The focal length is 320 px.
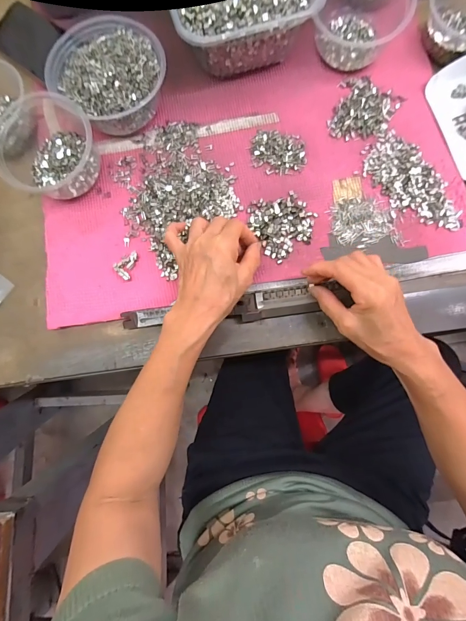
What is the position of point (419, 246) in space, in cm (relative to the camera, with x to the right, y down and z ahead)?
(22.3, -7.6, 37.7)

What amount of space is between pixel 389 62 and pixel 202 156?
0.893ft

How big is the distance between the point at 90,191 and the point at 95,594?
402mm

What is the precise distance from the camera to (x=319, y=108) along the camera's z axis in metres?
0.41

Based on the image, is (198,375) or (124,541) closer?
(124,541)

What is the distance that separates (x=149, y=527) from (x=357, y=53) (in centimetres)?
59.5

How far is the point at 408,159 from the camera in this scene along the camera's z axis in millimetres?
385

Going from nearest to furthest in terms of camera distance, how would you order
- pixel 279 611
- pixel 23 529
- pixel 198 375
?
1. pixel 279 611
2. pixel 23 529
3. pixel 198 375

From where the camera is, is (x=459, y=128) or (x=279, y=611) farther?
(x=459, y=128)

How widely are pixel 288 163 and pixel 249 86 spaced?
4.98 inches

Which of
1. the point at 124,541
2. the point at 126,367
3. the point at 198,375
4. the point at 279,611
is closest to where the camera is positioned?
the point at 279,611

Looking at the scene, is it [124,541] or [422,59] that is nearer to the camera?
[124,541]

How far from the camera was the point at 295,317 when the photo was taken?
385 millimetres

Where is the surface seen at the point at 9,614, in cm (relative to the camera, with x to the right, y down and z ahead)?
(-27.4, 37.3, 38.7)

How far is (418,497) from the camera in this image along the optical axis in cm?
48.6

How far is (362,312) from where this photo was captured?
0.989ft

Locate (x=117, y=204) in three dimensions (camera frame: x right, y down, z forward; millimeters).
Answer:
(-146, -134, 398)

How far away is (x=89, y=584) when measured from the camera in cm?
22.8

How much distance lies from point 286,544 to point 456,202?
415 millimetres

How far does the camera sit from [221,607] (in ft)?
0.72

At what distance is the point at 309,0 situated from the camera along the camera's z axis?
0.36 metres

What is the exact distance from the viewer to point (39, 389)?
98.2 cm

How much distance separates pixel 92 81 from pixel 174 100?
0.10m
